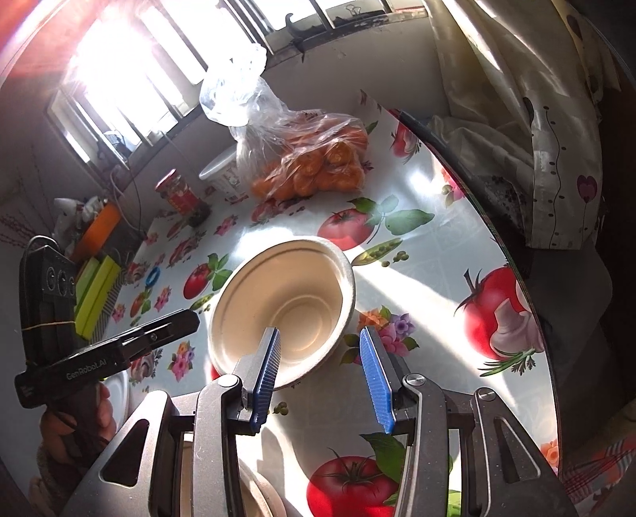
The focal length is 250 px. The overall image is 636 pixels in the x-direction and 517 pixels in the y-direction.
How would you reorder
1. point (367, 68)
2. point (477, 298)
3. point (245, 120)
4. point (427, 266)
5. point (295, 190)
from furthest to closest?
point (367, 68), point (295, 190), point (245, 120), point (427, 266), point (477, 298)

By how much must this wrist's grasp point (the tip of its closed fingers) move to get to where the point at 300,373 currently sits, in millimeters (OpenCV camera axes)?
(-11, 24, 6)

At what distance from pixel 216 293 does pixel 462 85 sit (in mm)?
599

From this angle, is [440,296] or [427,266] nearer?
[440,296]

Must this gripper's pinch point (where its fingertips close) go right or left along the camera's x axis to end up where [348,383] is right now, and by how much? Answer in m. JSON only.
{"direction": "right", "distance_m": 0.021}

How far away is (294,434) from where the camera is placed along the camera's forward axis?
0.522 ft

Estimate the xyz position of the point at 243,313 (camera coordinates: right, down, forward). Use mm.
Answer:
(-69, 40, 218)

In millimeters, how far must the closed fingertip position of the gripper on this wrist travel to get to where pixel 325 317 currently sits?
77

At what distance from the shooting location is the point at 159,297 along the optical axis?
0.399m

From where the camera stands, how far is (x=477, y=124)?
360mm

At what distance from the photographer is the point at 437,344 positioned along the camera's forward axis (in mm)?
154

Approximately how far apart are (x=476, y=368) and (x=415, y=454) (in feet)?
0.386

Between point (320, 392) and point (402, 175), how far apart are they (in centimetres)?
25.6

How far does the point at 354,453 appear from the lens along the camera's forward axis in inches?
5.24

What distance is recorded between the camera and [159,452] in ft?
0.136

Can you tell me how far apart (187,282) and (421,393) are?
0.400 metres

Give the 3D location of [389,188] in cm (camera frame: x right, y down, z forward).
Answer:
(8.7, -10.0, 27.6)

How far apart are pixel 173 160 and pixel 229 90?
0.464 meters

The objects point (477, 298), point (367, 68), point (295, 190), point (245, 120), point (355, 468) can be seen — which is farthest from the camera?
point (367, 68)

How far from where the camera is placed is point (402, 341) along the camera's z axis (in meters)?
0.169

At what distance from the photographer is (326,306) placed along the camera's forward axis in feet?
0.694

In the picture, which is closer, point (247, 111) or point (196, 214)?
point (247, 111)

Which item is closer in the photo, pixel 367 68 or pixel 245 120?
pixel 245 120

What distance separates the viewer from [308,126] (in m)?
0.320

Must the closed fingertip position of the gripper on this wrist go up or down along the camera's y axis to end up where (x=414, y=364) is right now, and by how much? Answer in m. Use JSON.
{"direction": "down", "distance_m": 0.029}

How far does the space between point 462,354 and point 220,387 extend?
0.150 meters

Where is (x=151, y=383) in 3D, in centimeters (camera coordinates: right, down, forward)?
(-24.6, 16.5, 27.2)
